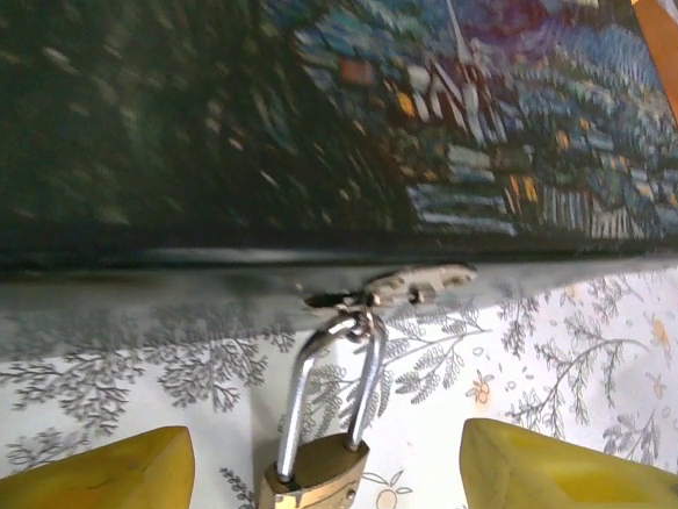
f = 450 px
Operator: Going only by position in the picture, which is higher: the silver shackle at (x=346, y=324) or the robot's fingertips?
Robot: The silver shackle at (x=346, y=324) is higher in the picture.
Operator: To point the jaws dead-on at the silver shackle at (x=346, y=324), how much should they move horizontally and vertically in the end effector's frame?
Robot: It's 0.4 cm right and 2.3 cm up in the gripper's frame.
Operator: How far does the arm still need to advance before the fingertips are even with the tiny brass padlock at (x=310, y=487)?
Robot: 0.8 cm along the approach axis.
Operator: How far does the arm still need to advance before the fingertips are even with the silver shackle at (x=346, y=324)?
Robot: 1.1 cm along the approach axis.
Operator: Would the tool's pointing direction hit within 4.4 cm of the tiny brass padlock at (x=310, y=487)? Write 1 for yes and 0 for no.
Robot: 1
